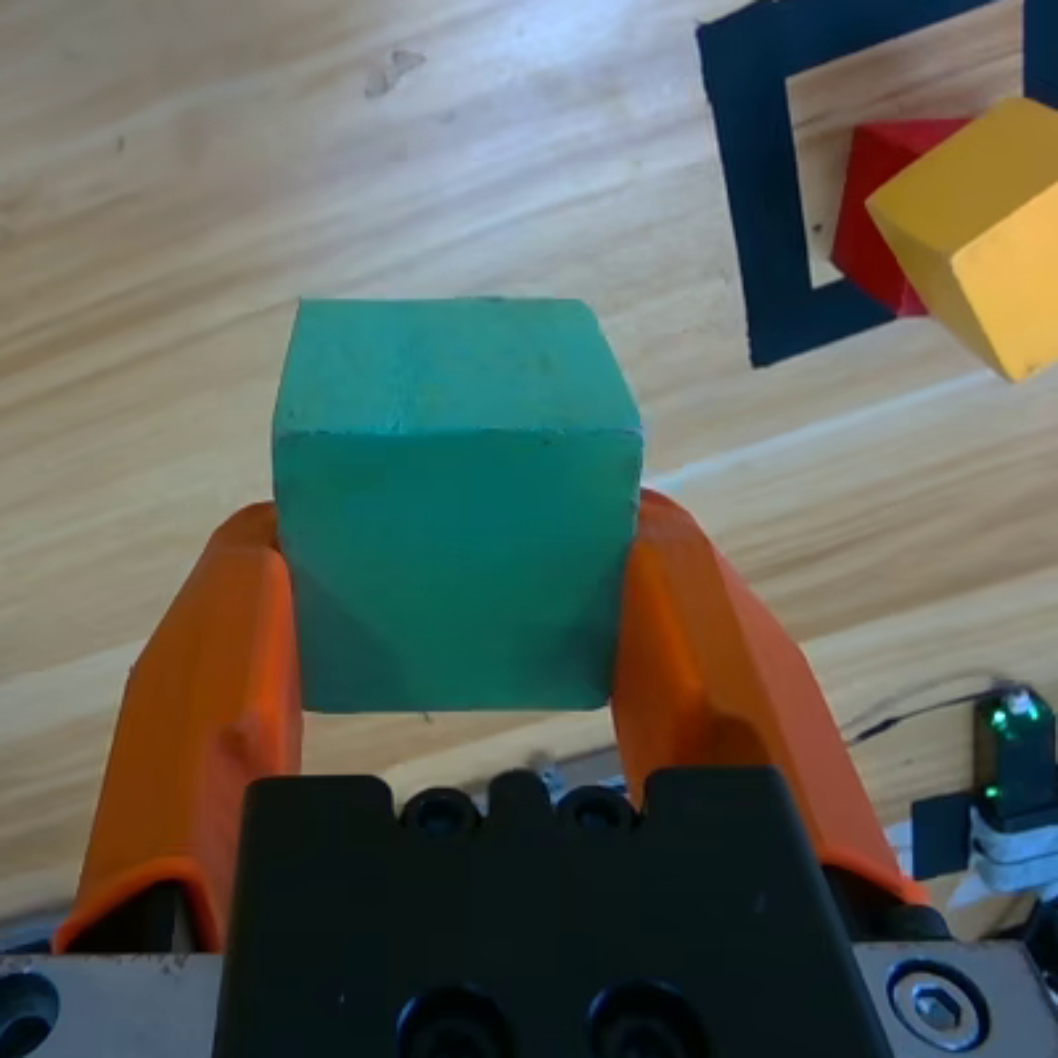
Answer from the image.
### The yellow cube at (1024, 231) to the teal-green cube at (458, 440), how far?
6.5 inches

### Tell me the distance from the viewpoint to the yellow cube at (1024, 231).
8.3 inches

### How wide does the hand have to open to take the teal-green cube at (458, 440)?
1.6 inches

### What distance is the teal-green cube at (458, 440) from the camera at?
4.4 inches

